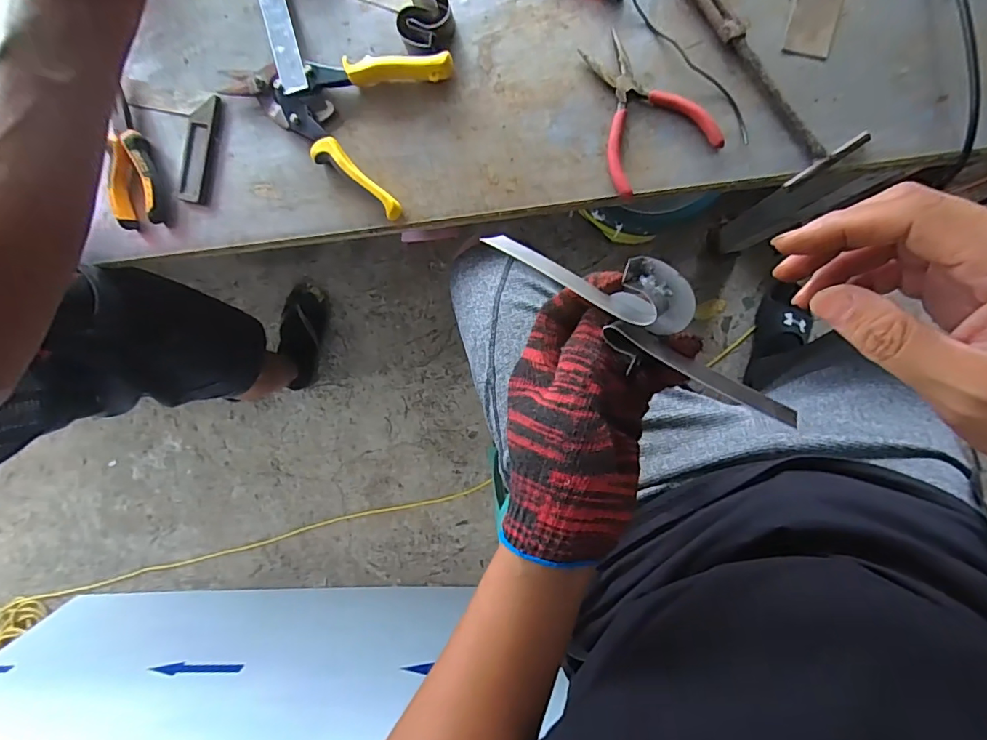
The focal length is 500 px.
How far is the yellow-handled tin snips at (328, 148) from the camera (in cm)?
49.8
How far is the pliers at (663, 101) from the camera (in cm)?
46.3
